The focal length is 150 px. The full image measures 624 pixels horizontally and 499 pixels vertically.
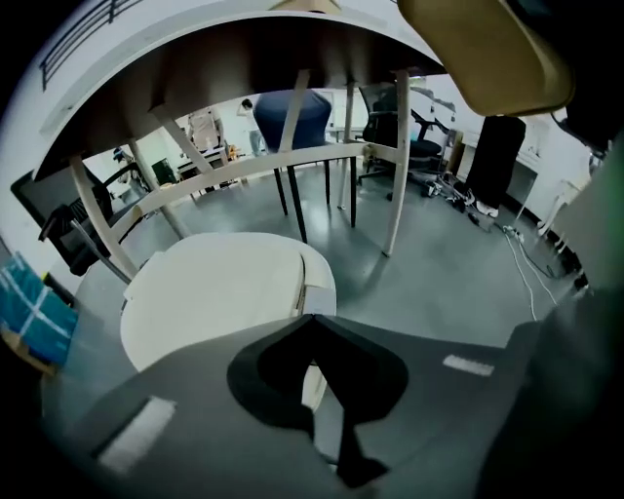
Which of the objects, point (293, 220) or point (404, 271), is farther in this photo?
point (293, 220)

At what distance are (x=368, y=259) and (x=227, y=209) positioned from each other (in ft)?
4.014

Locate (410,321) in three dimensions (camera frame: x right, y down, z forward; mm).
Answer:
(344, 267, 431)

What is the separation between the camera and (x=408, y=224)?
812 millimetres

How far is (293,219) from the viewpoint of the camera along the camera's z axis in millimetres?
950

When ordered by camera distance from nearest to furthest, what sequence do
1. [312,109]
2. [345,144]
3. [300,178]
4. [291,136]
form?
[291,136], [345,144], [312,109], [300,178]

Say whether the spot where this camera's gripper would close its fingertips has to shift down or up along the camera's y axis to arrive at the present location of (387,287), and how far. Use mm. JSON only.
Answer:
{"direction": "down", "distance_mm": 116}

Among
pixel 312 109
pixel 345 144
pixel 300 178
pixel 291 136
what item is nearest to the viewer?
pixel 291 136

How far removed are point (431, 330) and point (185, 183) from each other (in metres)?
0.997

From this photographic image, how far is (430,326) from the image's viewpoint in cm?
40.3

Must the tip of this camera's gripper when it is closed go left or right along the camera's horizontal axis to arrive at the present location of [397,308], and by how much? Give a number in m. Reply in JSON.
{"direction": "right", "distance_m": 0.299}

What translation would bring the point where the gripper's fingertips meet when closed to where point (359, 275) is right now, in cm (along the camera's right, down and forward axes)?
(18.5, 7.1, 48.6)

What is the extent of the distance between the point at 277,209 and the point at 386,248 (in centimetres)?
80.8

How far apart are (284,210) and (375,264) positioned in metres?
0.682

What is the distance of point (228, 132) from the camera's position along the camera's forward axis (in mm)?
4054

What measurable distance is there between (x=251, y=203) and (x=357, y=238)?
0.967 m

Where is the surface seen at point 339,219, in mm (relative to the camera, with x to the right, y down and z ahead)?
(164, -160, 893)

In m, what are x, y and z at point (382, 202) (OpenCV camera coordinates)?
(0.514, -0.322, 1.012)

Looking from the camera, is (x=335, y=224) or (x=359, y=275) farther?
(x=335, y=224)

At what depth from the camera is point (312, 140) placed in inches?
30.14

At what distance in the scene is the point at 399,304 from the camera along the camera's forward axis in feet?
1.582

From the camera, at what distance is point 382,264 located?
0.622 m

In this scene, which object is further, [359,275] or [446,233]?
[446,233]

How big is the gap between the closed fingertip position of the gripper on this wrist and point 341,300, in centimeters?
45.3

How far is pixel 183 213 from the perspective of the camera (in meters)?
1.311

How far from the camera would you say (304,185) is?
4.430 feet

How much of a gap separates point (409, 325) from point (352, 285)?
0.256 meters
